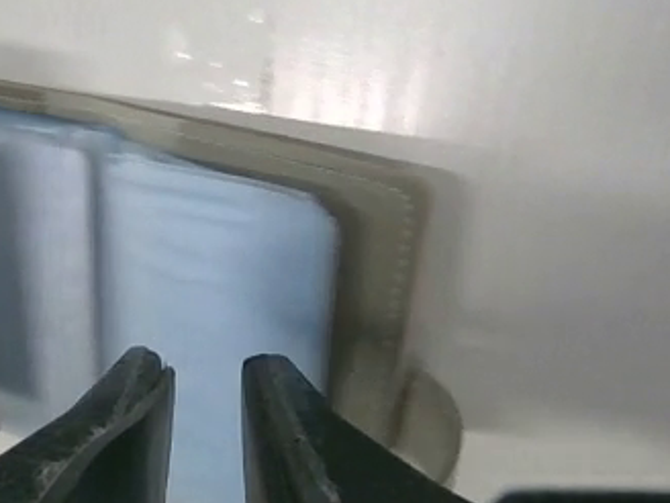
Depth of the spot at pixel x=13, y=131 from the viewer? Report lengths in cm. -> approx. 18.5 centimeters
Which of the two, the spot at pixel x=509, y=46 or the spot at pixel x=276, y=371, is further from the camera? -> the spot at pixel x=509, y=46
camera to the spot at pixel x=581, y=475 distance pls
Report lengths in cm. -> approx. 17.5 centimeters
What's the depth of the spot at pixel x=536, y=123 in this frame? Report lengths in cm. -> approx. 15.4 centimeters
Give me the direct distance from the spot at pixel x=72, y=166 to the spot at pixel x=509, y=46. Report lengths in cm. -> approx. 9.9 centimeters
Say the depth of the spot at pixel x=240, y=448. Report lengths in cm. -> approx. 19.3 centimeters
camera to the spot at pixel x=72, y=166 distance pls
Report lengths in cm. -> approx. 18.2 centimeters
